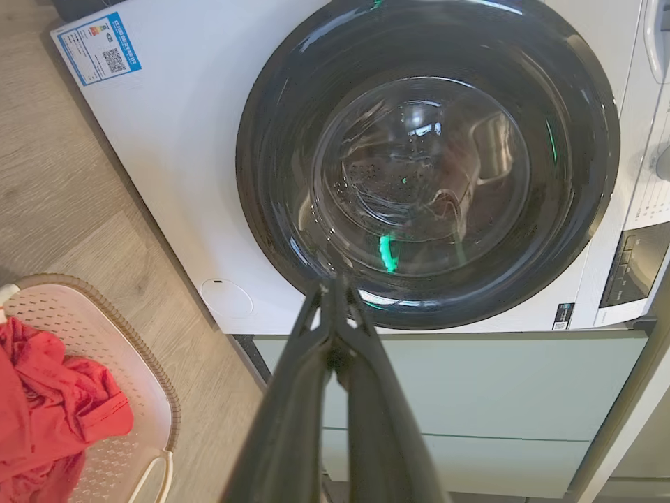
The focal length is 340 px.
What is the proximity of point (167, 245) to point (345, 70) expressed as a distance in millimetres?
480

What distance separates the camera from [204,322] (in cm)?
75.9

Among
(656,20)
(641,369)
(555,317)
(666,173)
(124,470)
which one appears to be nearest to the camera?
(656,20)

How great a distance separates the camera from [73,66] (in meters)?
0.463

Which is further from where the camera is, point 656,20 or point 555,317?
point 555,317

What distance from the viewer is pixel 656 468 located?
3.098 ft

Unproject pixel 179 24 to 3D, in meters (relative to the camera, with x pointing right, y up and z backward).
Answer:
(-0.187, 0.273, -0.399)

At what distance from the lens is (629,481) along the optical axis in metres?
0.945

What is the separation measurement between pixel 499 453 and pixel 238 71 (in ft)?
3.555

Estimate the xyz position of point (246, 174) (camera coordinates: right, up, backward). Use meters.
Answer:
(-0.122, 0.105, -0.466)

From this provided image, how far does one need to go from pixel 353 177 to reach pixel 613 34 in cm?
32.8

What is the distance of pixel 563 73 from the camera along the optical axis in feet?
1.072

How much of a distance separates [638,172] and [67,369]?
72.1 cm

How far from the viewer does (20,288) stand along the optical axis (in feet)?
0.978

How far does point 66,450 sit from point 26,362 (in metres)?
0.117

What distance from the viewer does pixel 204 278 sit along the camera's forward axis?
0.673 meters

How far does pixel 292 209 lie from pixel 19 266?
13.94 inches

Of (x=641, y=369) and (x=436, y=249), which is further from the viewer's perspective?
(x=641, y=369)

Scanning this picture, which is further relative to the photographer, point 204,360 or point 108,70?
point 204,360

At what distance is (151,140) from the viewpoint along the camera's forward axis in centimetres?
50.8

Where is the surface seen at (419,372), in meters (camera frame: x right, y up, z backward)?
(0.184, -0.264, -0.751)

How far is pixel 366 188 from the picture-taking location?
505 millimetres

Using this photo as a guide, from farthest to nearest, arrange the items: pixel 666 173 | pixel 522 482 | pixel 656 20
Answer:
1. pixel 522 482
2. pixel 666 173
3. pixel 656 20
